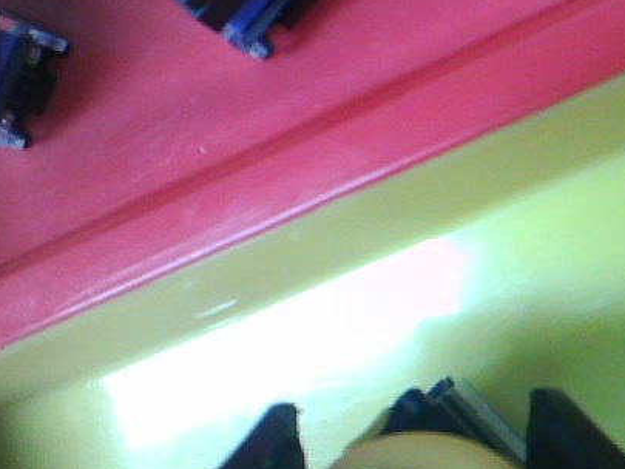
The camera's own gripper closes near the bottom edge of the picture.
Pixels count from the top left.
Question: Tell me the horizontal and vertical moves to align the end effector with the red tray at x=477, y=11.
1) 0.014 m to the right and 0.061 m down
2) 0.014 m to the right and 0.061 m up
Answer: 2

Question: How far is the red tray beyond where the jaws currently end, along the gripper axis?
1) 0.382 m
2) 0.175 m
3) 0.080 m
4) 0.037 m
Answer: 3

